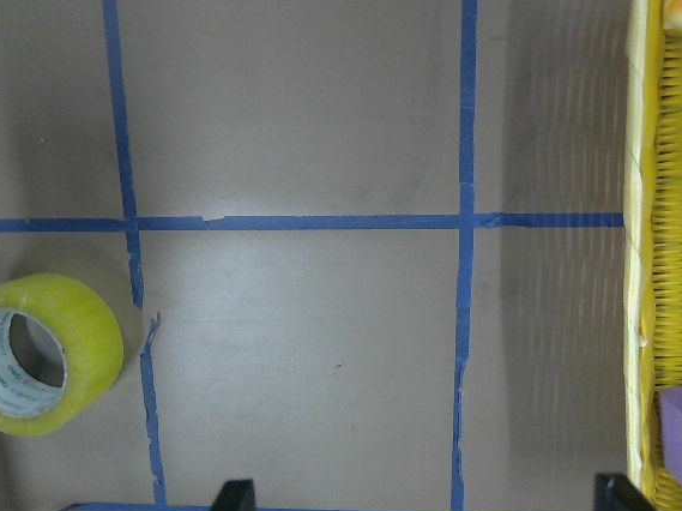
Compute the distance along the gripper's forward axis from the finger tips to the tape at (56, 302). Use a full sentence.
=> Along the tool axis, the tape at (56, 302) sits beyond the tool tip by 22.8 cm.
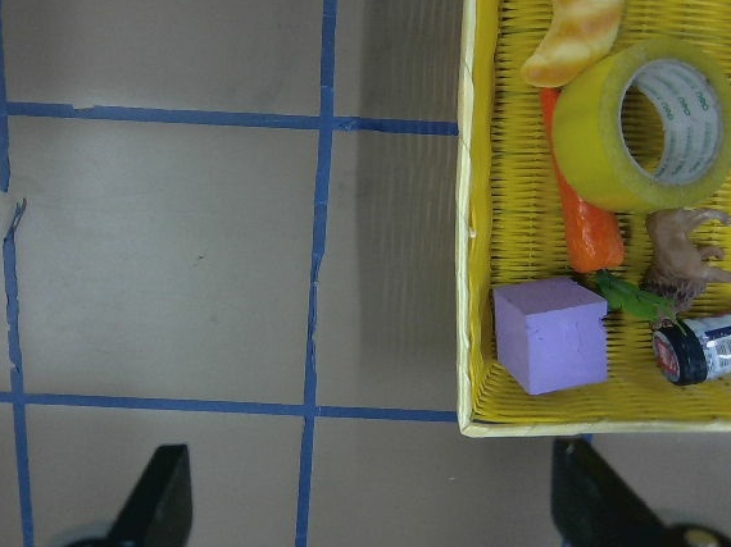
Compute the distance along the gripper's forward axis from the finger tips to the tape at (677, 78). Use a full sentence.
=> Along the tool axis, the tape at (677, 78) sits beyond the tool tip by 25.2 cm.
